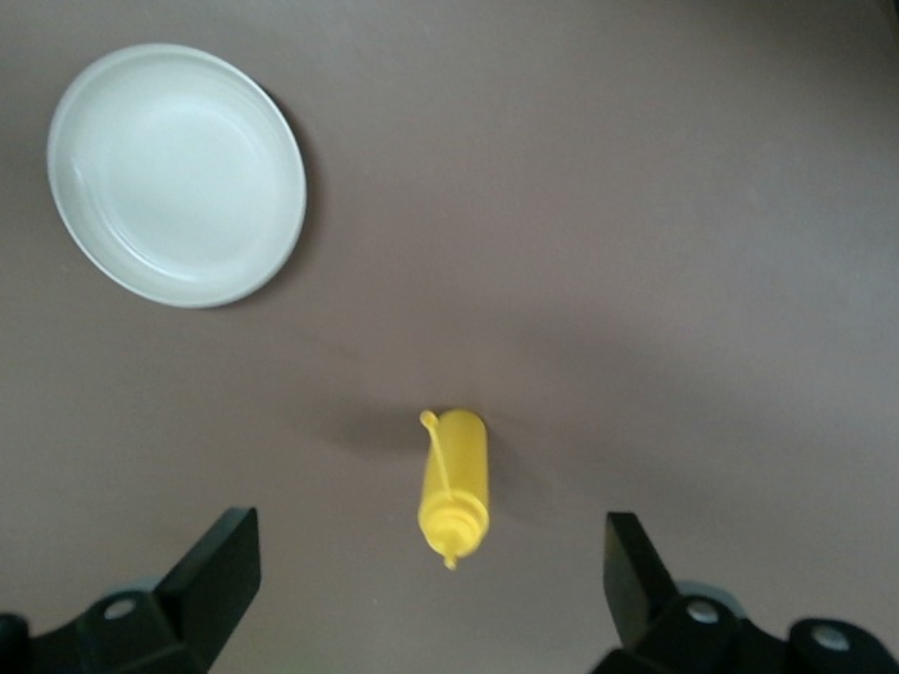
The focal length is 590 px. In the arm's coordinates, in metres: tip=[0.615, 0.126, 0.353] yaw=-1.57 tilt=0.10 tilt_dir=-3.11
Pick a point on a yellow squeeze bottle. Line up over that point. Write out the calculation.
Yellow squeeze bottle: pixel (454, 483)
Going straight down, the gripper lands at: (457, 291)
Gap right in the image ~ -0.002 m
Gap up in the image ~ -0.114 m
Image right, in the arm's axes = (cos(yaw), sin(yaw)) = (cos(-1.57), sin(-1.57)) = (0.001, -1.000)
Image up, in the arm's axes = (-sin(yaw), cos(yaw)) = (1.000, 0.001)
Move = gap right * image right + gap up * image up = -0.002 * (0.001, -1.000) + (-0.114) * (1.000, 0.001) = (-0.114, 0.002) m
Goal = tip + move = (0.615, 0.126) + (-0.114, 0.002) = (0.501, 0.128) m
Distance to move = sqrt((-0.114)**2 + 0.002**2) = 0.114 m
Lined up already (within 0.02 m)? 0.114 >= 0.02, so no
